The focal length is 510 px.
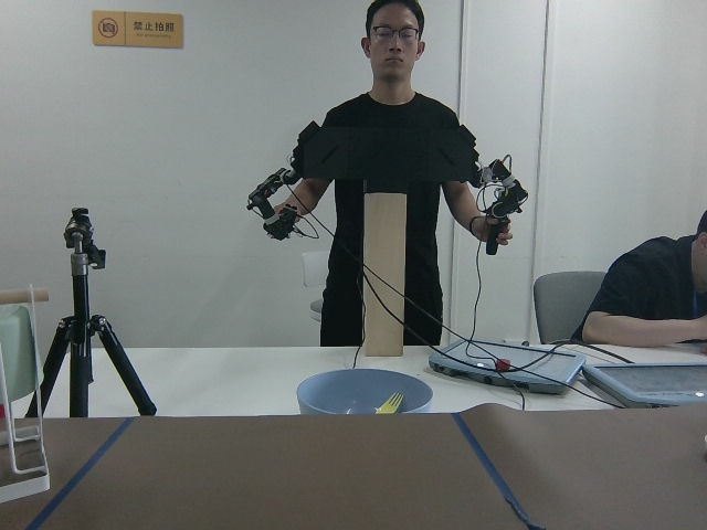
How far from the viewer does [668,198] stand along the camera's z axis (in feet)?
8.508

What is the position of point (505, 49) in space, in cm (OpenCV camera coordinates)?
(71.6, -103.6, 242.8)

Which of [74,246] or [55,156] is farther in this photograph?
[55,156]

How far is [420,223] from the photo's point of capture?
1.499 meters

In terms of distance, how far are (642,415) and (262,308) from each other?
6.572 ft

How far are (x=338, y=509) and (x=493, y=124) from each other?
232.3 cm

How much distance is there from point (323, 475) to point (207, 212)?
2.064 meters

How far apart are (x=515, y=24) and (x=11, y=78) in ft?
7.538

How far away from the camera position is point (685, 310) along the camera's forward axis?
138.7 cm

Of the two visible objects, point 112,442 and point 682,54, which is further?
point 682,54

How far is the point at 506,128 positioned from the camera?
2478mm

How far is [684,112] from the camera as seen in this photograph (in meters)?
2.542

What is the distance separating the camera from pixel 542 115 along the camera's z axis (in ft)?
8.152

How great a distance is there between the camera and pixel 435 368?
3.684 ft

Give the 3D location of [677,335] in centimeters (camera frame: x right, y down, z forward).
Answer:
(80.5, 16.7, 127.5)

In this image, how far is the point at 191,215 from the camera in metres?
2.392

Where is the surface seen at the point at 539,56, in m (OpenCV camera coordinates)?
(0.885, -1.008, 2.447)

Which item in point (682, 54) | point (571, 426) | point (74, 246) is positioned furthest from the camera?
point (682, 54)

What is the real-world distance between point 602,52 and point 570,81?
20.8 centimetres

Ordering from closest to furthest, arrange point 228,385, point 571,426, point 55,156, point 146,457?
point 146,457, point 571,426, point 228,385, point 55,156

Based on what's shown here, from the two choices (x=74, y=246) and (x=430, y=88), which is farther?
(x=430, y=88)

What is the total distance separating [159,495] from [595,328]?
4.182ft

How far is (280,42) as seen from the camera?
235.1 centimetres
